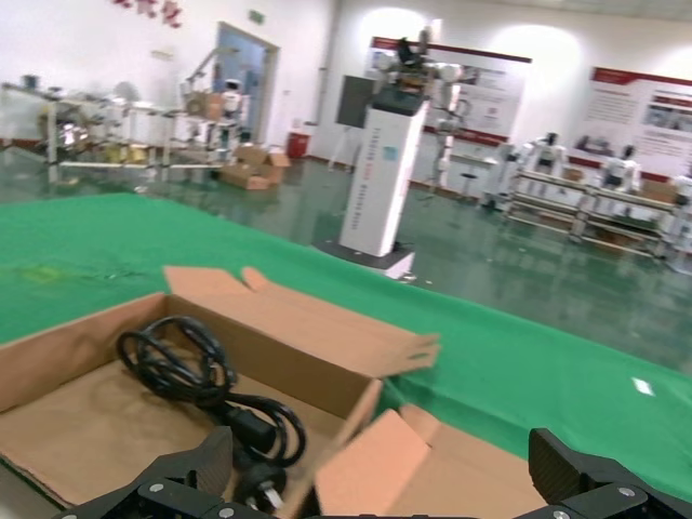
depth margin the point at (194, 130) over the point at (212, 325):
4.73 meters.
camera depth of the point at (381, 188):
2.46 meters.
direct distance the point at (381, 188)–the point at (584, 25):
5.24 meters.
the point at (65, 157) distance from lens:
4.11 meters.
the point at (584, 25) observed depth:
5.70 meters.
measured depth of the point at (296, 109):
6.84 meters.
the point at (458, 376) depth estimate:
0.50 meters.
